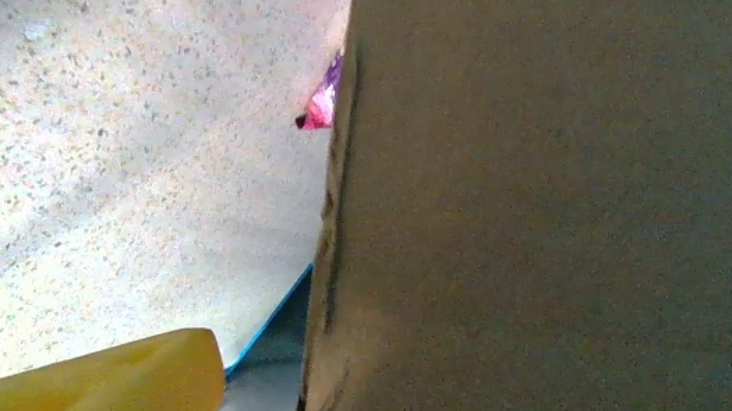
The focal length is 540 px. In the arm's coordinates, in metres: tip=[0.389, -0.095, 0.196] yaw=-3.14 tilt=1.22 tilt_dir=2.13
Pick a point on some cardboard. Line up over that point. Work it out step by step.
Cardboard: pixel (550, 290)
Going straight down, the gripper lands: left of the image
Offset right in the image ≈ 0.018 m
Offset up in the image ≈ 0.035 m
Image right, in the arm's axes = (cos(yaw), sin(yaw)) = (cos(-3.14), sin(-3.14)) = (-1.000, -0.002)
Image up, in the arm's axes = (-sin(yaw), cos(yaw)) = (0.002, -1.000)
Move = offset right × image right + offset up × image up = 0.018 × (-1.000, -0.002) + 0.035 × (0.002, -1.000) = (-0.018, -0.035) m
New position = tip + move = (0.389, -0.095) + (-0.018, -0.035) = (0.371, -0.130) m
Length of the move = √((-0.018)² + (-0.035)²) = 0.039 m
Already lined up (within 0.02 m)? 0.039 ≥ 0.02, so no
